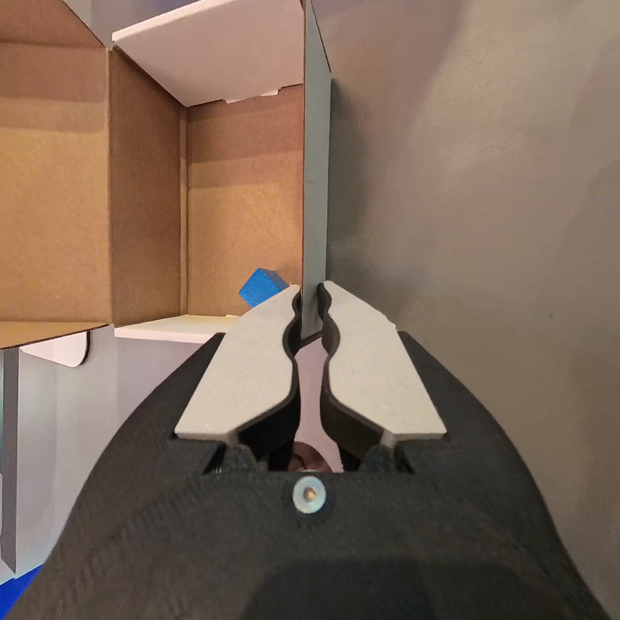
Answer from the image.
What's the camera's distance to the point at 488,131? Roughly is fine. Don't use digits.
Thirteen centimetres.
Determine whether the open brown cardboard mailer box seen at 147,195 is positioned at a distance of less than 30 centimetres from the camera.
Yes.
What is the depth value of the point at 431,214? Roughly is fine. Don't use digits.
Fourteen centimetres.
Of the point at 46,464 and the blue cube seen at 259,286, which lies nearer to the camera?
The blue cube seen at 259,286.
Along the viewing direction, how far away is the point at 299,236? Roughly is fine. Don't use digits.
Seventeen centimetres.
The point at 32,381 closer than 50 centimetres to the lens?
Yes.
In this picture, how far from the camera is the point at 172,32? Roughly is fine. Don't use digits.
Thirteen centimetres.
